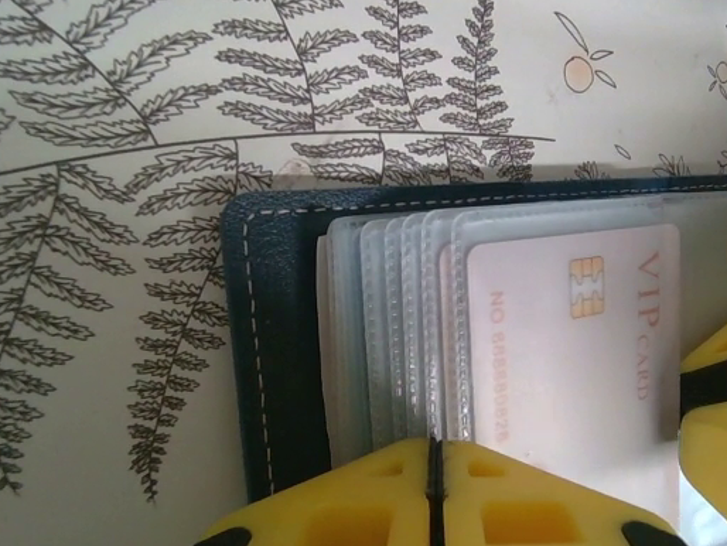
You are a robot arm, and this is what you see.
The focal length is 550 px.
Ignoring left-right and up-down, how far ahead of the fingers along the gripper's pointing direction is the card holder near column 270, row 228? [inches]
0.4
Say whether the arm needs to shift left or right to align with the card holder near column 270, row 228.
left
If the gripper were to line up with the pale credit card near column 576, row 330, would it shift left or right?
right
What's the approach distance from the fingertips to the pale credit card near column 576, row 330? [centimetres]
1.8
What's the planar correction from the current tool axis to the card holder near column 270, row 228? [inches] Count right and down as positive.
(-1.0, -1.6)
